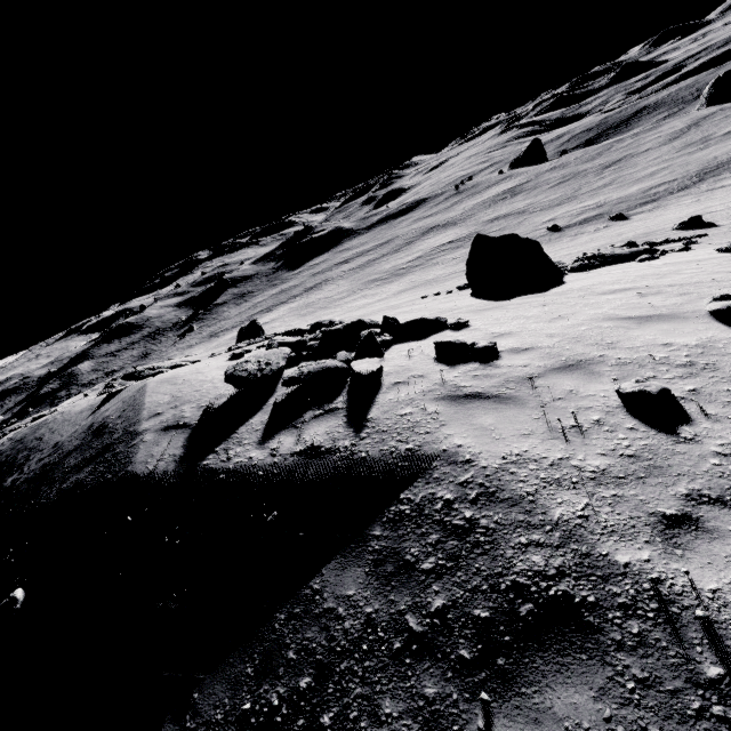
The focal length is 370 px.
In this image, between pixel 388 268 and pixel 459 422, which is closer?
pixel 459 422

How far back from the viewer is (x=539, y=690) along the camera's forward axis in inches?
97.5

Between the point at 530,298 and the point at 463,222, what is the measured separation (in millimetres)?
65378

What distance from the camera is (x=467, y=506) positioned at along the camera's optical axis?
3.76 m

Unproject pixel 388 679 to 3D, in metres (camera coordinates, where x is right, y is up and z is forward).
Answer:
(0.19, -2.48, 2.89)

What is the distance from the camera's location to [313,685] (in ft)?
10.1

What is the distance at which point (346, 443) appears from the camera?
203 inches

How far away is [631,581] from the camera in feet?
8.92

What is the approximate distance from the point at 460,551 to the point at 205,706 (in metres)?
2.72

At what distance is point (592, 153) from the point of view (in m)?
73.0

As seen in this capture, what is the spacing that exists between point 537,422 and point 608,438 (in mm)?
757

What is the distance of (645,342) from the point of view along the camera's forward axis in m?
6.01

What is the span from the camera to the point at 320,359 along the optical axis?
923cm

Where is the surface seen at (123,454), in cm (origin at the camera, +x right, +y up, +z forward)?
(-487, -179, 738)

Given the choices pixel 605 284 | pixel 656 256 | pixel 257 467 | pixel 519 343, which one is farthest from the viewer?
pixel 656 256

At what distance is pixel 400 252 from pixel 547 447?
68.5 meters

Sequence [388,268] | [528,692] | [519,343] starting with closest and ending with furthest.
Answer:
[528,692]
[519,343]
[388,268]

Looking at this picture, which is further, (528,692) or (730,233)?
(730,233)

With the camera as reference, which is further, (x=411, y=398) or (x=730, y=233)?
(x=730, y=233)

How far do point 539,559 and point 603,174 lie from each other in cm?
6880

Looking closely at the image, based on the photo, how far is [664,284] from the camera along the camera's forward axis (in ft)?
29.2

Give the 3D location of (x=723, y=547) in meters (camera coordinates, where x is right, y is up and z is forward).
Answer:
(2.70, -1.37, 2.76)

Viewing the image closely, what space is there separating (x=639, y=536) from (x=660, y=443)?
132 cm
